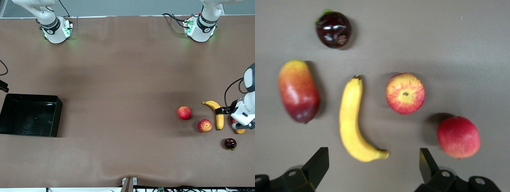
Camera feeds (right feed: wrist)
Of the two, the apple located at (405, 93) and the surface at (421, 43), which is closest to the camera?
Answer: The apple located at (405, 93).
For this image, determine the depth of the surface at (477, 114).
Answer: 32.9 centimeters.
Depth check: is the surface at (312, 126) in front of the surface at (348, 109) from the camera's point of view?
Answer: No.
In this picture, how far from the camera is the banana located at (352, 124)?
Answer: 30.6 centimeters.
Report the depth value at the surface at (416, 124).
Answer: 33.9 centimeters.
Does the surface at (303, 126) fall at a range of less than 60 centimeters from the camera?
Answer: Yes.
